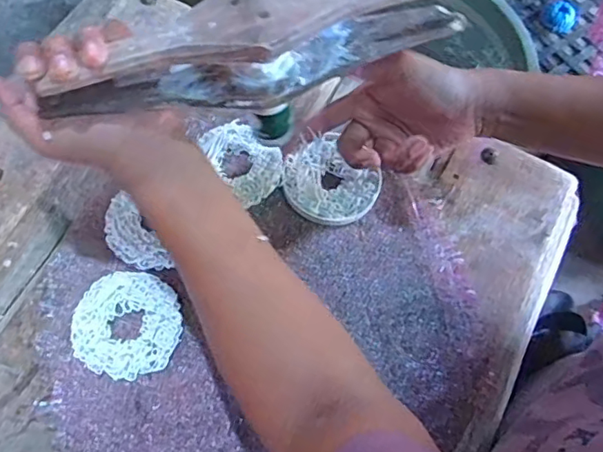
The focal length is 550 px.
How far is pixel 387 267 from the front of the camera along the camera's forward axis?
471mm

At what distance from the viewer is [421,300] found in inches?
18.08

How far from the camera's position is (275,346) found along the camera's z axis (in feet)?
1.095

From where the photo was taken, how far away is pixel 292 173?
1.611 ft

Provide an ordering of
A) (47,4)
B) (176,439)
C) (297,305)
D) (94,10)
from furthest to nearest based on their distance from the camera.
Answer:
(47,4)
(94,10)
(176,439)
(297,305)

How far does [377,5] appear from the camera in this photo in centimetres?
34.4

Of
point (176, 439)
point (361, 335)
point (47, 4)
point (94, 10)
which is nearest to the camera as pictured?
point (176, 439)

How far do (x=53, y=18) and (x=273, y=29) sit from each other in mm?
797

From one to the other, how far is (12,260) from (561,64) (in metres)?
0.943

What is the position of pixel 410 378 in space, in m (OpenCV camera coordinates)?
(0.084, 0.118, 0.429)

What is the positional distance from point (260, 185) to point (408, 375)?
19.9 cm

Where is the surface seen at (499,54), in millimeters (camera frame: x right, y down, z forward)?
(294, -255, 819)

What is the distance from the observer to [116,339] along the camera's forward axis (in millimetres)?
418

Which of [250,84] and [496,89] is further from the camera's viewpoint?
[496,89]

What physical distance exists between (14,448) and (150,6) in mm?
419

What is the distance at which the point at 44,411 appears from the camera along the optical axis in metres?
0.396

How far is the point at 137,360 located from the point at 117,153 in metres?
0.157

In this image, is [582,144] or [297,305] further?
[582,144]

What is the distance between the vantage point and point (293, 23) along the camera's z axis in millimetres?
328

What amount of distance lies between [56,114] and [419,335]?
313 mm

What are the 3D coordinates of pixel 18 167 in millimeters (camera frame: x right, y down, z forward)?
(-242, -50, 474)

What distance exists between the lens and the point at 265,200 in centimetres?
47.7

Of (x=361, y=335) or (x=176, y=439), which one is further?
(x=361, y=335)
